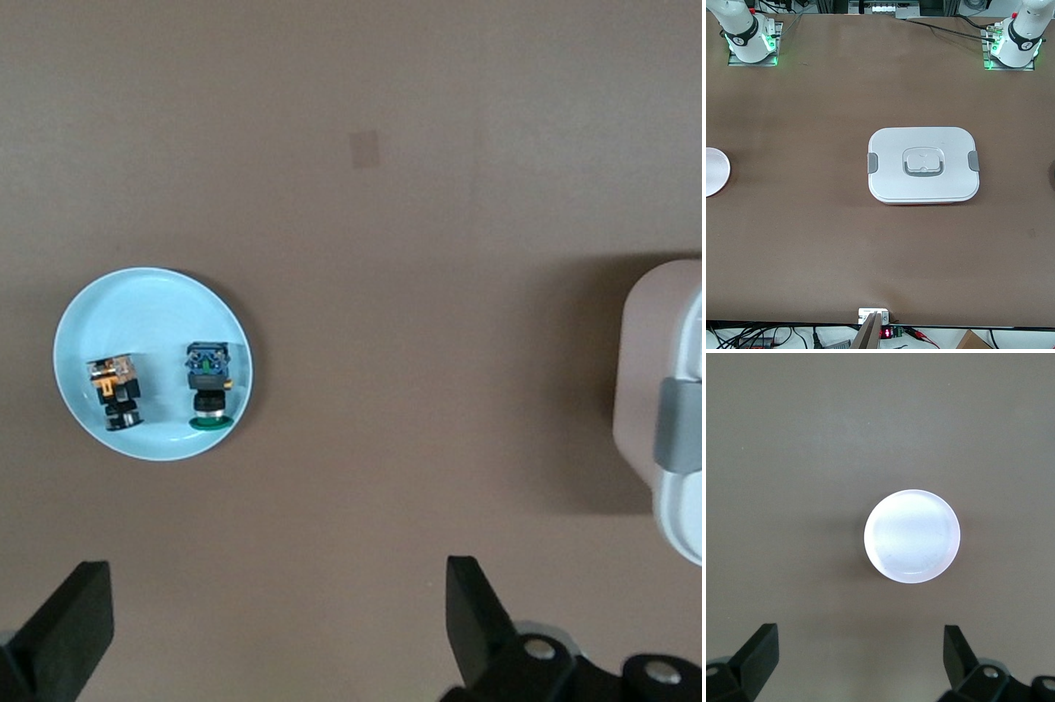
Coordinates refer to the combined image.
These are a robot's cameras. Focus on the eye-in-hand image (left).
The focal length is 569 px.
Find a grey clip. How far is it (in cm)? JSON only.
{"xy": [688, 425], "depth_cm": 37.2}
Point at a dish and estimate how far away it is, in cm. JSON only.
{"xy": [154, 299], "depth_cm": 52.1}
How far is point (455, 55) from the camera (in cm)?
46.3
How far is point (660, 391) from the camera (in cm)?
38.2
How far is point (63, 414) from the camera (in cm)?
55.7
